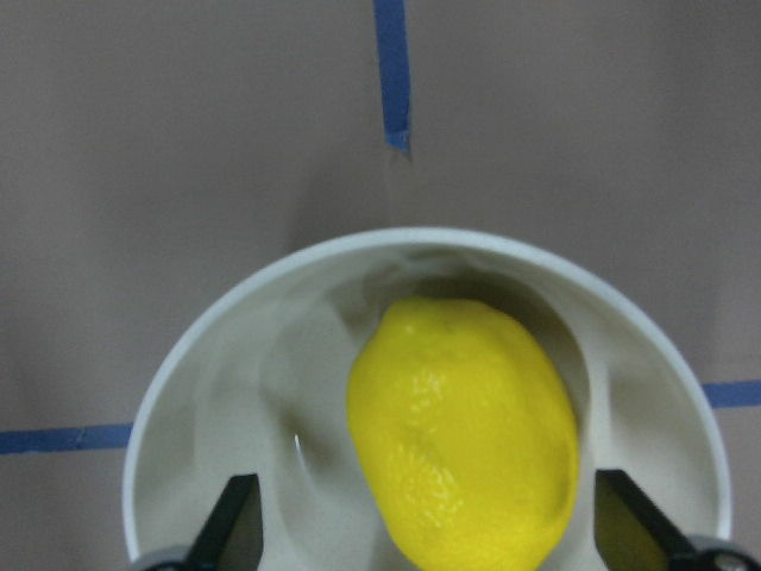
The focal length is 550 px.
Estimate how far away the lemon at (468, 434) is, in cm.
16.5
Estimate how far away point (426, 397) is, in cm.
15.4
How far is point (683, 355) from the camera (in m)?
0.196
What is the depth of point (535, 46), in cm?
18.0
